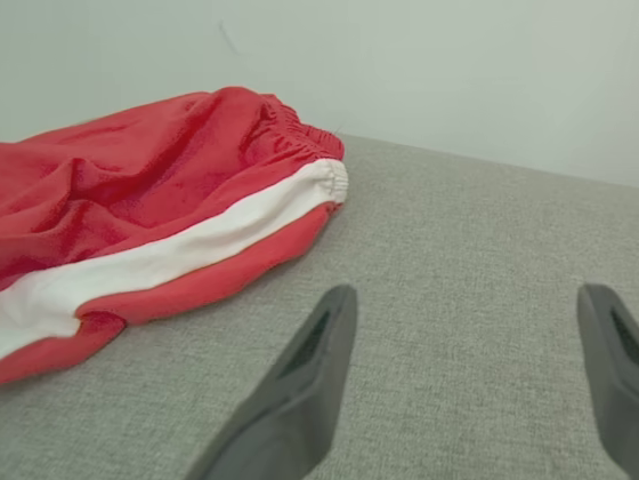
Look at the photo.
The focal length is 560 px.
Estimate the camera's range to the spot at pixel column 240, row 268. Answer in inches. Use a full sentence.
Relative to the camera, the spot at pixel column 240, row 268 sits at a depth of 9.8 in.
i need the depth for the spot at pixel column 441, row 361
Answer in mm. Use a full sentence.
The z-distance from the camera to the spot at pixel column 441, row 361 is 214 mm.
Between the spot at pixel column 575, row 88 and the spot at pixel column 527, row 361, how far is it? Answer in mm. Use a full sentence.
Between the spot at pixel column 527, row 361 and the spot at pixel column 575, row 88, the distance is 396 mm.
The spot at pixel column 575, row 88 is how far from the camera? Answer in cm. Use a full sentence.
From where the picture was taken, the spot at pixel column 575, row 88 is about 51.3 cm away.
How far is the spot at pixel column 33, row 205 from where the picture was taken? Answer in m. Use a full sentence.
The depth of the spot at pixel column 33, row 205 is 0.256 m.
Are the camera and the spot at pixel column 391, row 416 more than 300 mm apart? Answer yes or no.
no
